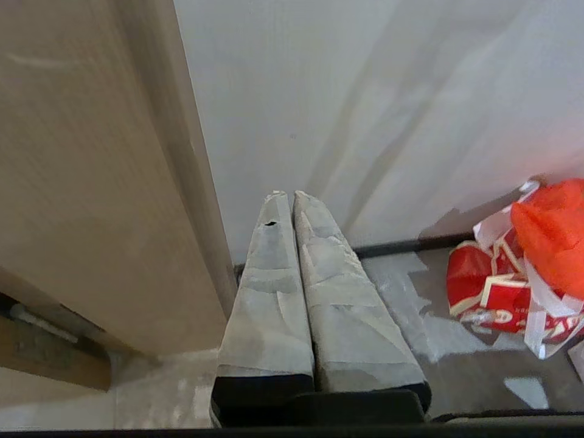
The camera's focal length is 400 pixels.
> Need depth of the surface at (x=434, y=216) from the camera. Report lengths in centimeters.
The surface at (x=434, y=216) sits about 78.6 cm away.
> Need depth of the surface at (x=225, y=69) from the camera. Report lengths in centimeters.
The surface at (x=225, y=69) sits about 38.6 cm away.
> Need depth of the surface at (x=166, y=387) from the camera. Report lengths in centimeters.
The surface at (x=166, y=387) sits about 72.8 cm away.
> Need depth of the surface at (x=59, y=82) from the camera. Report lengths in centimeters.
The surface at (x=59, y=82) sits about 17.8 cm away.
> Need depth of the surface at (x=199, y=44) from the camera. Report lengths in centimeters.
The surface at (x=199, y=44) sits about 35.6 cm away.
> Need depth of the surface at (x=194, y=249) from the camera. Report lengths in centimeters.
The surface at (x=194, y=249) sits about 35.4 cm away.
